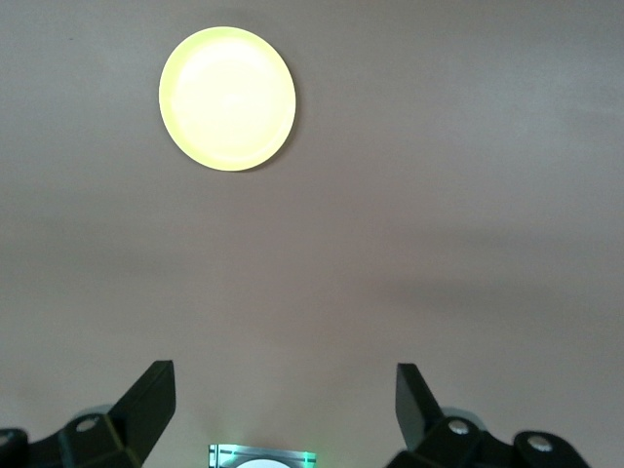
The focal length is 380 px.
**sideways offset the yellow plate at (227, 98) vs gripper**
left: 4.2 inches

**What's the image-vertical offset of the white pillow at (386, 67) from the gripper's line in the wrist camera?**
can't see any white pillow

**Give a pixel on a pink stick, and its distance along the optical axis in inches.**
pink stick not visible

